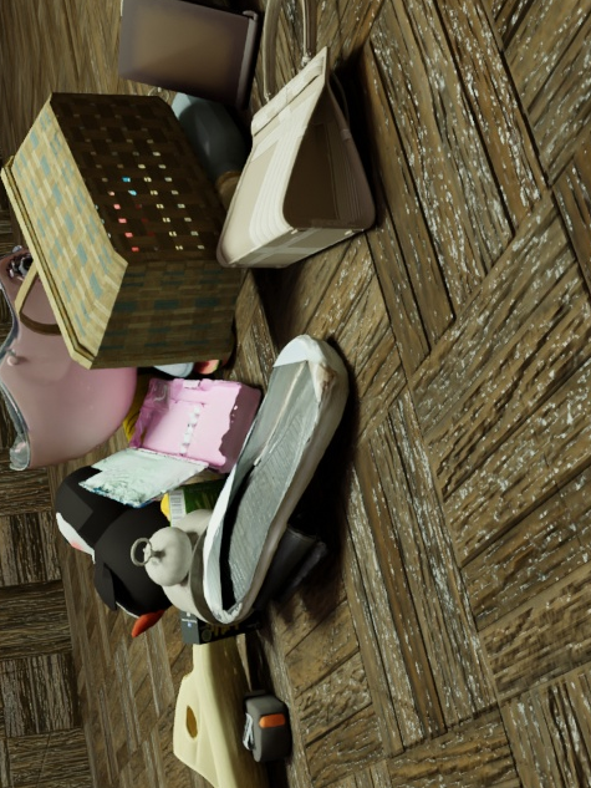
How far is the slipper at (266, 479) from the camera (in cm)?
88.6
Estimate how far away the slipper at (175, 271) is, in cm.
117.2
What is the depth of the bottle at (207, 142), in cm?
100.6
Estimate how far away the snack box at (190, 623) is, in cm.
108.6
